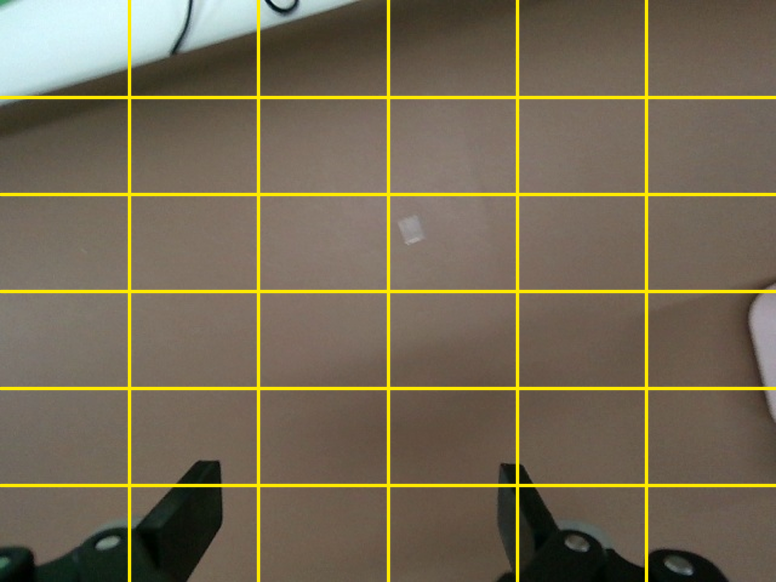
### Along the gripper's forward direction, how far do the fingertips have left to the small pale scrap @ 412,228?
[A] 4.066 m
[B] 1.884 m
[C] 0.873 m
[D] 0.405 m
[D]

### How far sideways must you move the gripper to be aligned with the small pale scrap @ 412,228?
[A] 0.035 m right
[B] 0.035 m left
[A]

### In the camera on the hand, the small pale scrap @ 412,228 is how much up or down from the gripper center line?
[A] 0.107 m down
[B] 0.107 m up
[B]

